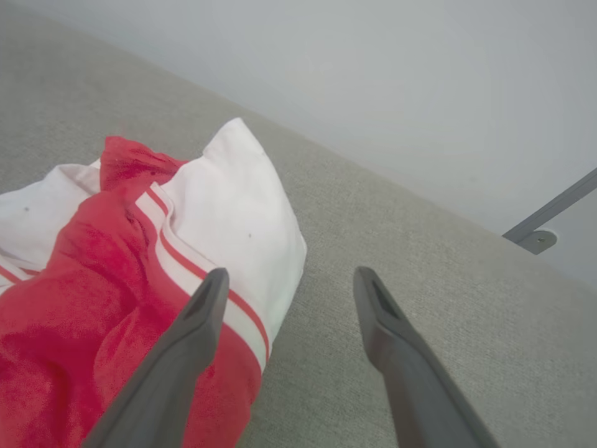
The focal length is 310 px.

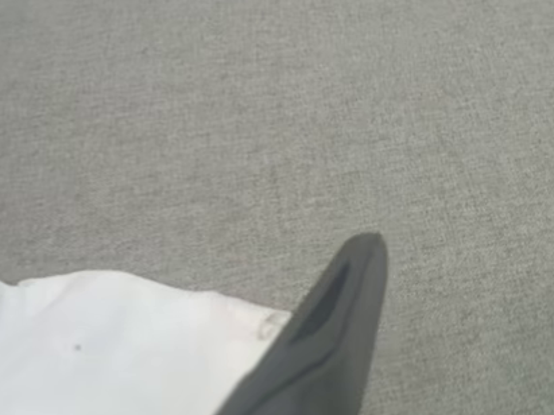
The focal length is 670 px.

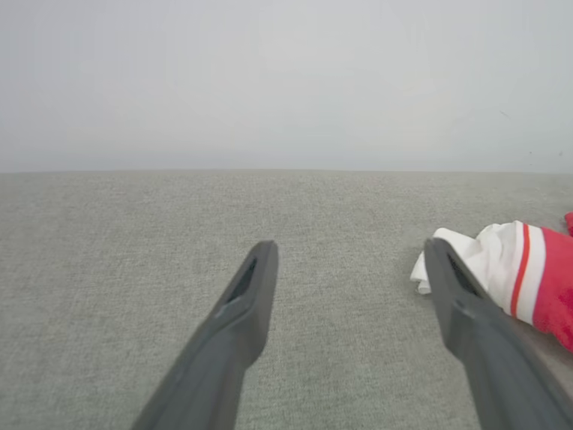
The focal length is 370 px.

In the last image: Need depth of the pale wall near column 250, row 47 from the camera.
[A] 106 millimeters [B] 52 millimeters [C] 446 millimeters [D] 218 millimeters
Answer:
[C]
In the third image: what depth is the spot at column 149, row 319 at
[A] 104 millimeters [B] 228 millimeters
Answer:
[B]
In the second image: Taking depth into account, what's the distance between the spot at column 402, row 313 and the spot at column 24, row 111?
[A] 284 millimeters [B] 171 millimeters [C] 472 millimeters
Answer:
[B]
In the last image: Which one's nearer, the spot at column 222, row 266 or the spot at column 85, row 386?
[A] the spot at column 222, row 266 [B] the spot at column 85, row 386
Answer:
[B]
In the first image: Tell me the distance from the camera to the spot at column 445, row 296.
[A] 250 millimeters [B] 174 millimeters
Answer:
[A]
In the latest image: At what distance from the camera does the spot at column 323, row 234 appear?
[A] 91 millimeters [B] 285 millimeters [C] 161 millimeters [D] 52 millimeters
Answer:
[B]
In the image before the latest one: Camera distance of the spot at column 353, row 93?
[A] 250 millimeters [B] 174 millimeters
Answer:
[A]
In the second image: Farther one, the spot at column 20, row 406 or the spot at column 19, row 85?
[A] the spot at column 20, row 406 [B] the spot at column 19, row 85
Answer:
[B]
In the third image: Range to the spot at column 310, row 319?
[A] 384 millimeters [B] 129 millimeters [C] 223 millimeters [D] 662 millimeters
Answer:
[C]
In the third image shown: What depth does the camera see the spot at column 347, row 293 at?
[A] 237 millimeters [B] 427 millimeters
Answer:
[A]
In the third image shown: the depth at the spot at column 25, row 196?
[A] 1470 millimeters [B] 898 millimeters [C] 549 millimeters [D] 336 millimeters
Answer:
[D]
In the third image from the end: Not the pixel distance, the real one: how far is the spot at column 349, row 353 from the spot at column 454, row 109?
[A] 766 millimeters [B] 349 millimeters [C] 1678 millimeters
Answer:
[B]
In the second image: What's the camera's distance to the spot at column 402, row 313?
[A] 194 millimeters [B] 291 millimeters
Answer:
[A]
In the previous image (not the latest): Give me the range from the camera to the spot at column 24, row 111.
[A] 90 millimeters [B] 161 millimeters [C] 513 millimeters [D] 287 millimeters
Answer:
[D]
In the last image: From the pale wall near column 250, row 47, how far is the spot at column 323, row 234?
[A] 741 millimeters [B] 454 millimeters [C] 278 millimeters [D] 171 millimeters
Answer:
[C]
